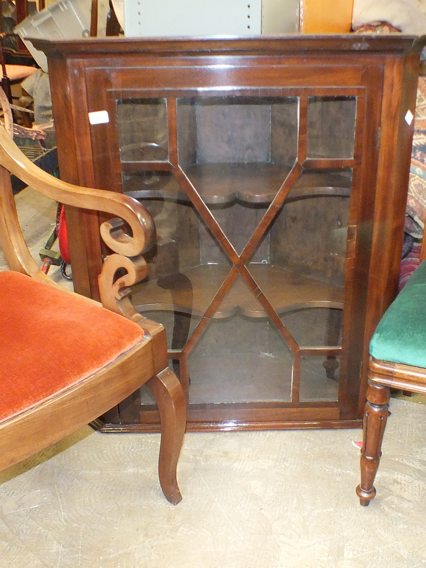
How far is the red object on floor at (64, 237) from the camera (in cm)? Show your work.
Edges: (62, 204), (68, 263)
True size ≈ 23.4 cm
Size in pixels = √((68 − 62)² + (263 − 204)²) = 59 px
Focal length ≈ 610 px
Depth = focal length × true size / size in pixels = 610 × 23.4 / 59 = 241.9 cm
